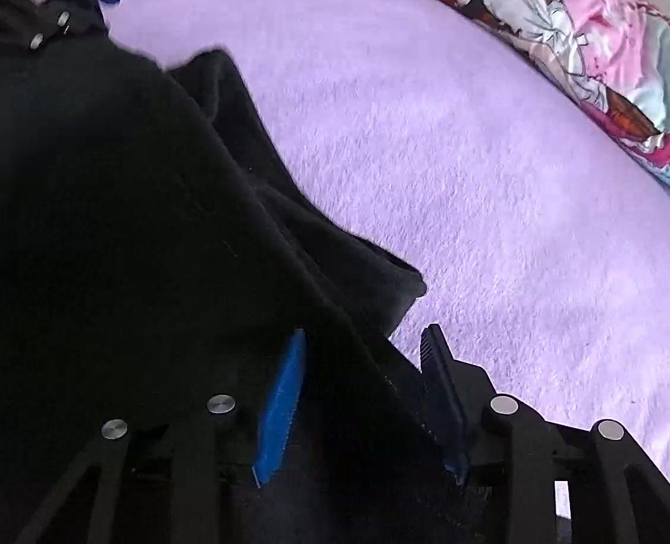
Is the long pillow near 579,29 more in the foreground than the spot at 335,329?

nope

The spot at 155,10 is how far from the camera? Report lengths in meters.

Close to 0.275 m.

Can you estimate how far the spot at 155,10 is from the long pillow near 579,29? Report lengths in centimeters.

~51.6 cm

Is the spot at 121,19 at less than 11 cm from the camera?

nope

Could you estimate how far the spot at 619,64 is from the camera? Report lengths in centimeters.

Close to 32.6 cm.

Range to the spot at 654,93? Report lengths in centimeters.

32.2 cm or so.

